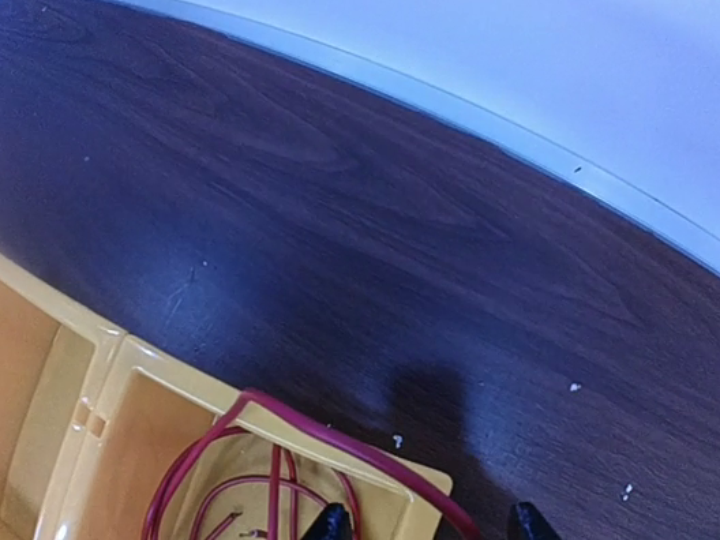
Distance from the end of the fingers to the yellow divided tray at pixel (89, 412), please.
[a] 223 mm
[b] 66 mm
[c] 121 mm
[d] 412 mm

c

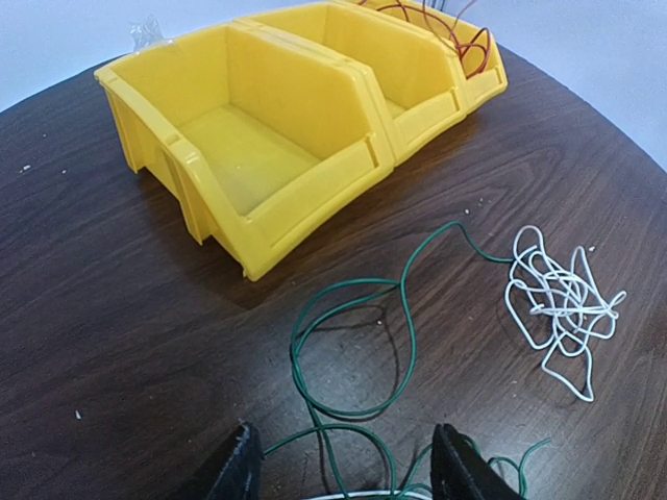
Distance from the end of the fingers to the yellow divided tray at pixel (267, 119), please.
[a] 246 mm
[b] 131 mm

a

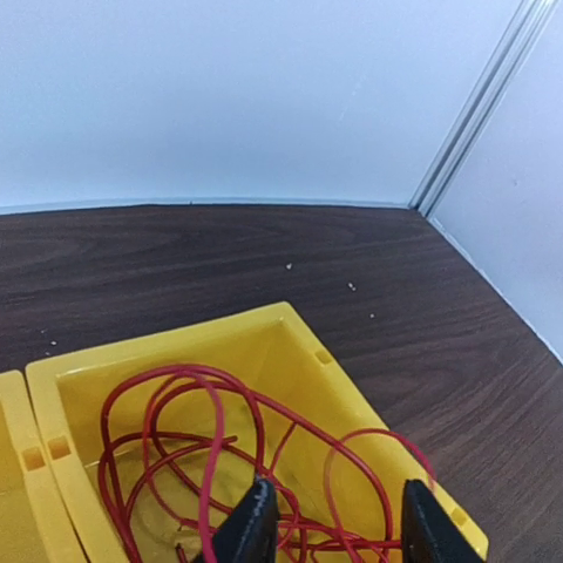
Distance from the end of the fingers to the yellow divided tray at pixel (266, 345), please.
[a] 97 mm
[b] 45 mm

a

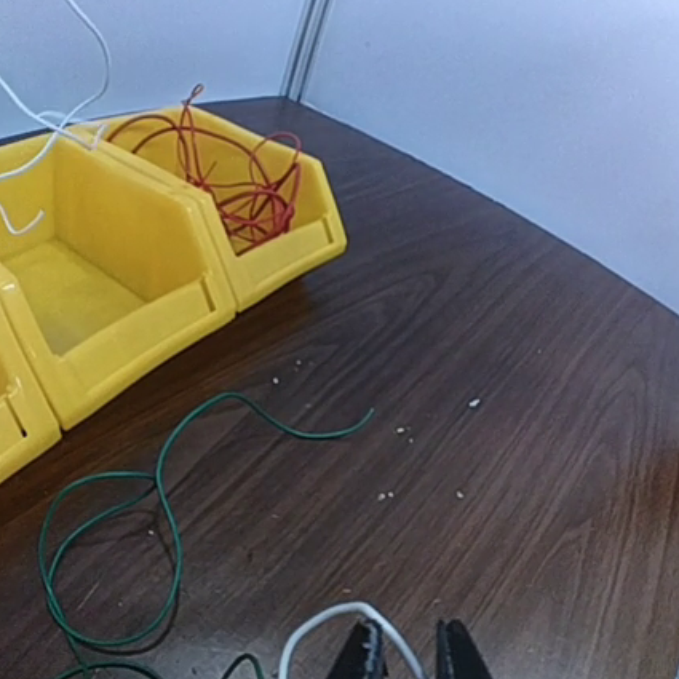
Distance from the end of the fingers to the yellow divided tray at pixel (115, 283), please.
[a] 120 mm
[b] 191 mm
[c] 76 mm
[d] 302 mm

d

